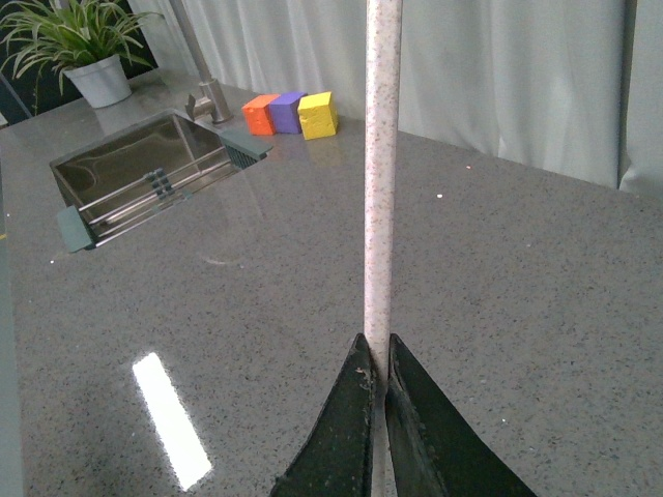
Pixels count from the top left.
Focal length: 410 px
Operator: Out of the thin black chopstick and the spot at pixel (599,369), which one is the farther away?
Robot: No thin black chopstick in view, so I can't say.
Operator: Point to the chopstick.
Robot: (378,186)
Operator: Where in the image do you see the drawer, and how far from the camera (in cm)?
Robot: I can't spot any drawer.
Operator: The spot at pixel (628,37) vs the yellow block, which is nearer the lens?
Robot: The spot at pixel (628,37).
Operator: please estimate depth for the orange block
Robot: Roughly 81.5cm.
